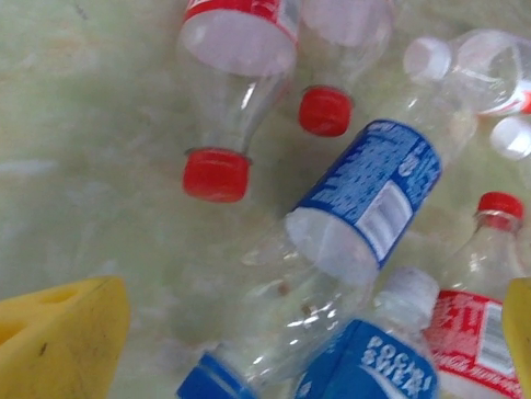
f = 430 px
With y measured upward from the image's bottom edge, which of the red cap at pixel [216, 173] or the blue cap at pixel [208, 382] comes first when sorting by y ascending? the blue cap
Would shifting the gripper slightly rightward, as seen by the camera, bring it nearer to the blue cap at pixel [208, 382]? no
